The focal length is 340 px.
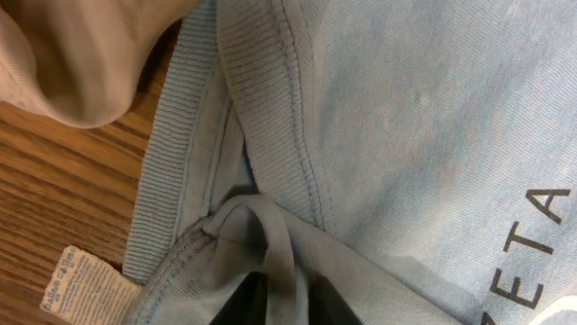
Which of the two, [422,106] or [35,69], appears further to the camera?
[422,106]

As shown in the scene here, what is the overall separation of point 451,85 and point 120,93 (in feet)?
0.309

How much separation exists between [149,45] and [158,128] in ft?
0.085

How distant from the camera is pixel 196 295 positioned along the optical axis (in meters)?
0.107

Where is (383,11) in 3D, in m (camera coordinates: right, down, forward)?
(0.027, -0.043, 0.096)

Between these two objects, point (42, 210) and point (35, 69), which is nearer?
point (35, 69)

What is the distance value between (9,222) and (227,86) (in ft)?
0.273

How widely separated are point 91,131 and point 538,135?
13.9 cm

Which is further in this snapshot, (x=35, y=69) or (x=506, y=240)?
(x=506, y=240)

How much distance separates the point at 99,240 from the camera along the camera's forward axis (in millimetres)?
108

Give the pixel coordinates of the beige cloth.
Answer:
(63, 47)

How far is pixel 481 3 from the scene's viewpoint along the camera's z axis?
0.096 m

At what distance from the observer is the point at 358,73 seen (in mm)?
100

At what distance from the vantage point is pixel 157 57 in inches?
3.84

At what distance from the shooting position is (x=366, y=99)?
0.334 feet

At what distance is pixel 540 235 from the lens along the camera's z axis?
111mm

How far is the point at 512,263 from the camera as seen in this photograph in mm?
112

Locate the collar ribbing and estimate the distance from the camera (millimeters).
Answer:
(171, 161), 103 millimeters

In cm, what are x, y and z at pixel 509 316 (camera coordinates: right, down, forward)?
(7.8, 5.4, 11.4)

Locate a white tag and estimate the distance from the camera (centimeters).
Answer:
(82,293), 11.1 centimeters

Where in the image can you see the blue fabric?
(284, 263)
